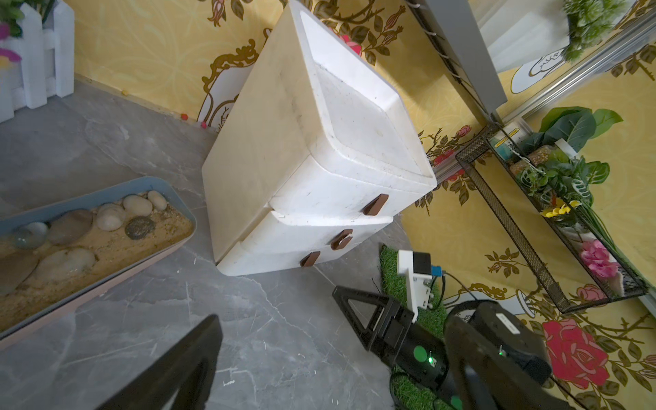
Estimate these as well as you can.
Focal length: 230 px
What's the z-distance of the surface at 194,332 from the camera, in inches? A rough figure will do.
3 inches
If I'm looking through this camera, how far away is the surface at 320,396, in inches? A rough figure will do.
13 inches
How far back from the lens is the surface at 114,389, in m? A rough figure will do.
0.21 metres
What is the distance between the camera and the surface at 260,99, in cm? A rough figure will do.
27 centimetres
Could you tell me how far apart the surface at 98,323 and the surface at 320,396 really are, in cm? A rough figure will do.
28 centimetres
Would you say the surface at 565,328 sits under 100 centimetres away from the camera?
Yes
